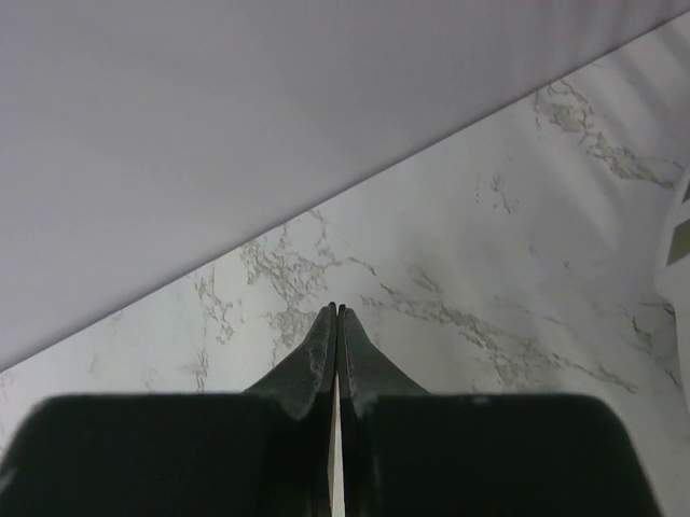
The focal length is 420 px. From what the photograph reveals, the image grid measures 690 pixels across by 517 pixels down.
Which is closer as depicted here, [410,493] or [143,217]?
[410,493]

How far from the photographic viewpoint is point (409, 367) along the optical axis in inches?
7.68

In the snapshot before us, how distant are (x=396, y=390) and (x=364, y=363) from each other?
16 mm

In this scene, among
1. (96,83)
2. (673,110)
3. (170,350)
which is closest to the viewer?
(96,83)

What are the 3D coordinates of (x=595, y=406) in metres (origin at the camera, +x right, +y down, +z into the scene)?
(0.020, 0.012, 0.034)

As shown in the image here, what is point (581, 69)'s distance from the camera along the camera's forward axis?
0.187 m

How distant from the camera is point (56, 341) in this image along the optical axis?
0.954ft

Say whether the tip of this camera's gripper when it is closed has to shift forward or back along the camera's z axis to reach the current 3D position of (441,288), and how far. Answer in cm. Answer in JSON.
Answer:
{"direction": "forward", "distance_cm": 4.6}

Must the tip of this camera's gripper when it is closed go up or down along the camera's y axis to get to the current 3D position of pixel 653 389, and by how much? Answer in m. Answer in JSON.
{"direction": "down", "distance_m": 0.028}

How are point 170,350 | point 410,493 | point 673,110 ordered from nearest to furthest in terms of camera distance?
point 410,493, point 673,110, point 170,350

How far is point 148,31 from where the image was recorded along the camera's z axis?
0.108 metres

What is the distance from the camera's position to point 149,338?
0.259 metres

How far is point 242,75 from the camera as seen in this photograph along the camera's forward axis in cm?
13.2

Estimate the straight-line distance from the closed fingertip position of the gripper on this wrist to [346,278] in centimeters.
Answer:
6.7

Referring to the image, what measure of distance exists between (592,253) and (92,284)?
0.253m

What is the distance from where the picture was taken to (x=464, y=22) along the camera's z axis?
0.141 metres

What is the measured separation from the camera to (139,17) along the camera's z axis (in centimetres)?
10.4

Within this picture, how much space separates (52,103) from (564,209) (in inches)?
7.49

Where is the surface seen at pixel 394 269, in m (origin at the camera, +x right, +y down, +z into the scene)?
(0.025, 0.005, 0.206)

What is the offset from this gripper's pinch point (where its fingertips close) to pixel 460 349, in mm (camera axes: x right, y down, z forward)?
(54, 19, 39)

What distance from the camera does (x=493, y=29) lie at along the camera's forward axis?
149 millimetres

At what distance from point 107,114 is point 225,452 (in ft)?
0.429

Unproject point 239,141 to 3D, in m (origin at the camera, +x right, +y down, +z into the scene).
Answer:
(-0.040, -0.045, 0.162)

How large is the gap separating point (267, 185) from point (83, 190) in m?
0.075

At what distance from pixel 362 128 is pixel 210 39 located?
0.078m

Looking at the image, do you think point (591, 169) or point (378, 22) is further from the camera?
point (591, 169)
